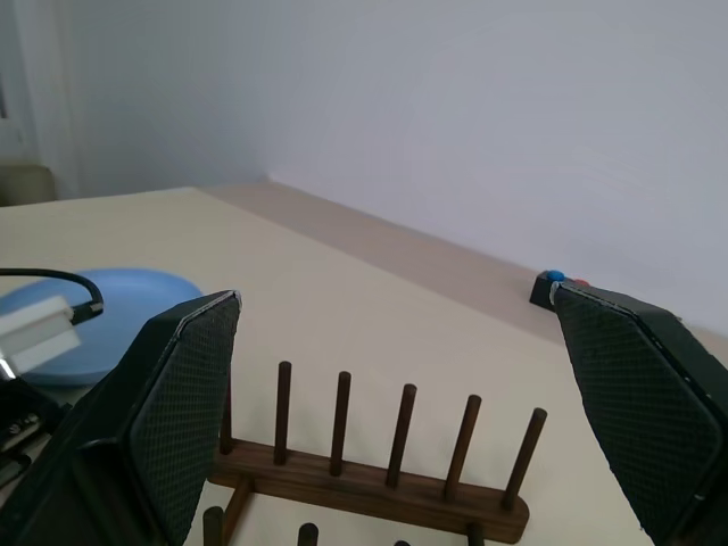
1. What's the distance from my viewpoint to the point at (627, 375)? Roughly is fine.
7 centimetres
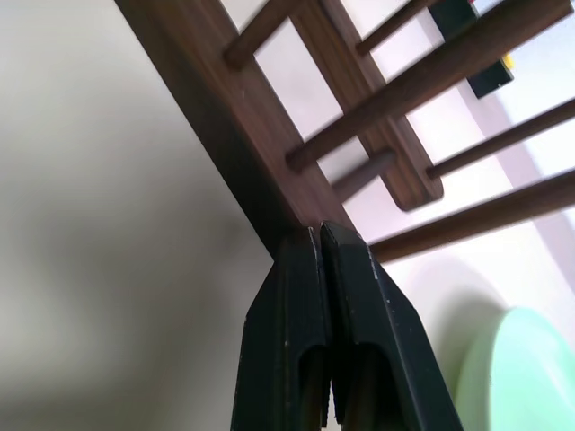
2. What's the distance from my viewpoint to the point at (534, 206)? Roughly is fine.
8 centimetres
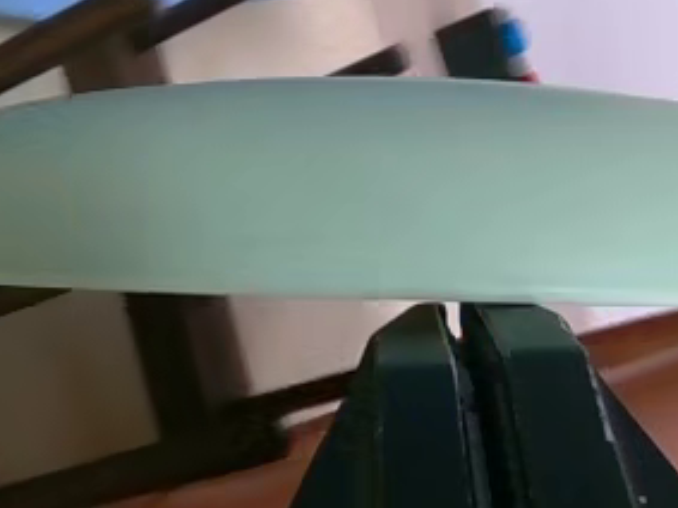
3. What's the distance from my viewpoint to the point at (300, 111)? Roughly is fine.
10 centimetres
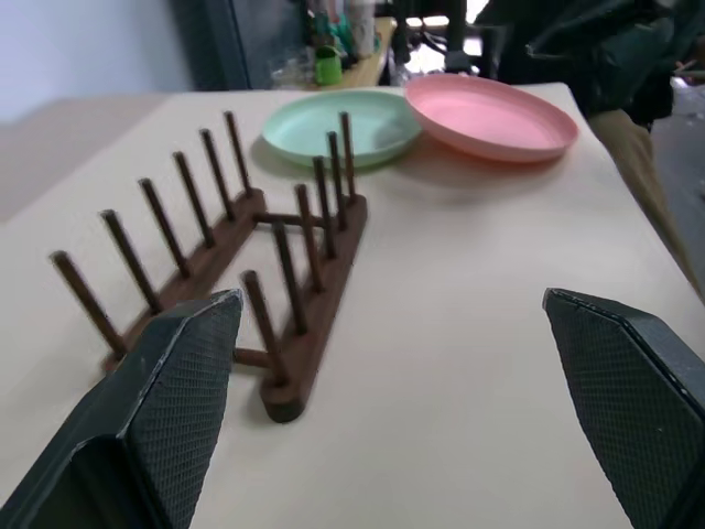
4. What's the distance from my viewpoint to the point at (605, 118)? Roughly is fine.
80 centimetres
